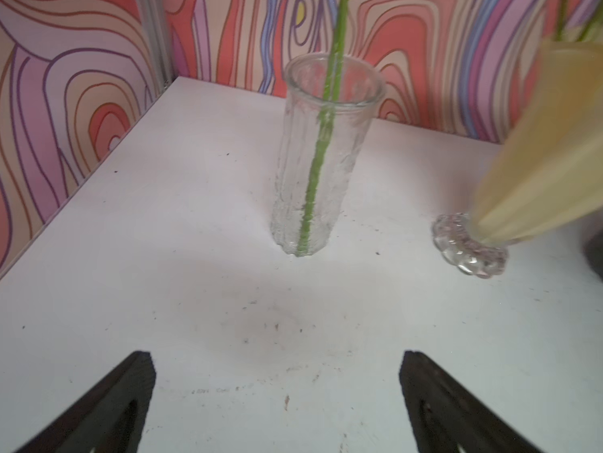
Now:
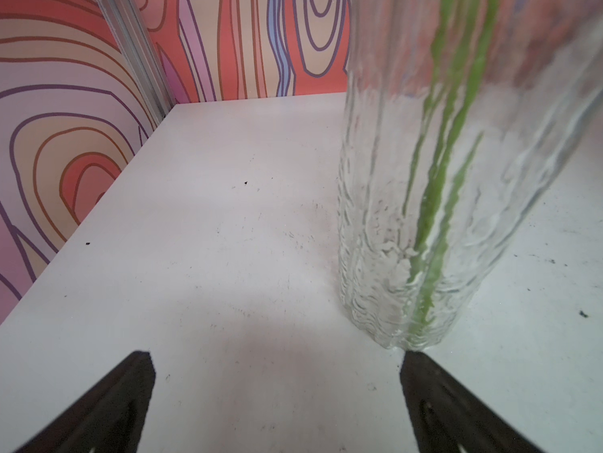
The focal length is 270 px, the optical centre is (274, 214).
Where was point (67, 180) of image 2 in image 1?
[93, 121]
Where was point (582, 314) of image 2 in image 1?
[377, 253]
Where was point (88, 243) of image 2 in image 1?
[115, 171]
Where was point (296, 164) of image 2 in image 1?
[262, 149]
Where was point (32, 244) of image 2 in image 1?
[69, 166]
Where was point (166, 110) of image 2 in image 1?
[169, 78]
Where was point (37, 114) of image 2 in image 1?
[83, 70]
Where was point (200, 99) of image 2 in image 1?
[198, 77]
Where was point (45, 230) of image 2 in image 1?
[77, 157]
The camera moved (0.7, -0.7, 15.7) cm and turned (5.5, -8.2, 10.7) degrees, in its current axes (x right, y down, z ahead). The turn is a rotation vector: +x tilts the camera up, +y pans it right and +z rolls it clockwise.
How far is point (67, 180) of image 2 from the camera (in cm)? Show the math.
Same point in image 1: (93, 121)
Lens distortion: small, but non-square pixels can throw off triangulation
Depth ≈ 32.3 cm
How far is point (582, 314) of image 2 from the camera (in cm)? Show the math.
Same point in image 1: (377, 253)
Lens distortion: small, but non-square pixels can throw off triangulation
Depth ≈ 15.9 cm
